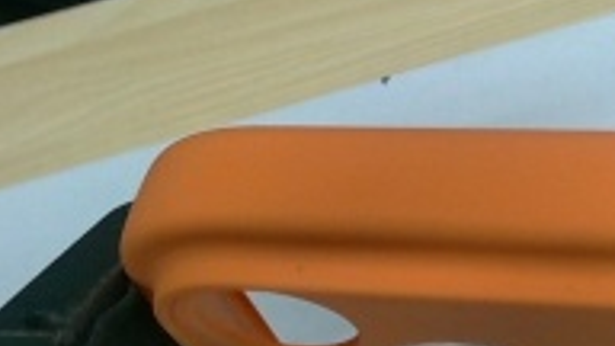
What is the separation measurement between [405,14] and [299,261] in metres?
0.247

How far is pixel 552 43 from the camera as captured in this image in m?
0.244

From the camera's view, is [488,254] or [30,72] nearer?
[488,254]

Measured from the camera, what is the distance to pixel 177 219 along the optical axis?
64mm

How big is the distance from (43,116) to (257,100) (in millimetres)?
90

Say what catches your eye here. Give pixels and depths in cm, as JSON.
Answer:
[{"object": "orange case", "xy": [526, 280], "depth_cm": 5.4}]

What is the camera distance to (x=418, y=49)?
283mm

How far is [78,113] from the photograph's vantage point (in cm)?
30.4

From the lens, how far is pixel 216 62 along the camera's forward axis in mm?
301

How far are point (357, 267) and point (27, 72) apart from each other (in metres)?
0.293

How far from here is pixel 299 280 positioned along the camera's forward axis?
6.1cm

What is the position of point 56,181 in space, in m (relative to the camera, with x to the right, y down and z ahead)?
(-0.088, 0.003, 0.265)

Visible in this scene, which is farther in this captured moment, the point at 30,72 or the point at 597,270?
the point at 30,72

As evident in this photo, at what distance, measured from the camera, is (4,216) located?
0.262 metres

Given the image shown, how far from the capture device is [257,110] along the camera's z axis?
28.6 cm

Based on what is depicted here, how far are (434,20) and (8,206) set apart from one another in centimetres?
17.7

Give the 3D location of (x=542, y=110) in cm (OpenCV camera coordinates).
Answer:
(8.2, -2.2, 23.1)
